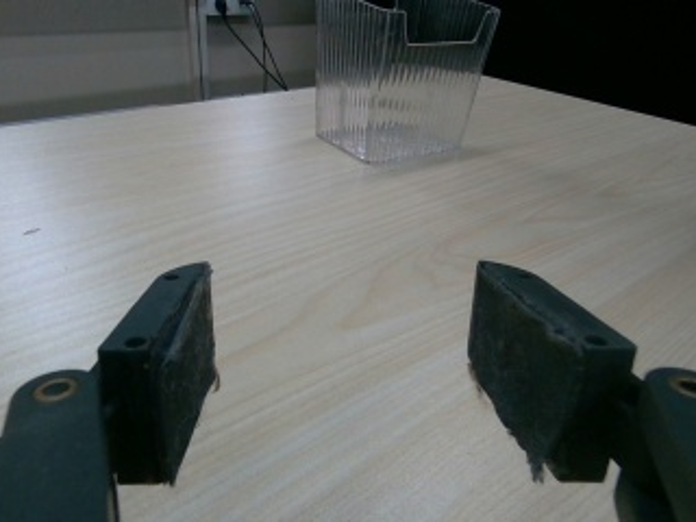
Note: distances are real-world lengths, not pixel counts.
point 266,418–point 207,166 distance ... 0.302 meters
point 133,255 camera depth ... 0.314 meters
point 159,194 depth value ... 0.398 meters
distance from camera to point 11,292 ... 0.309 meters
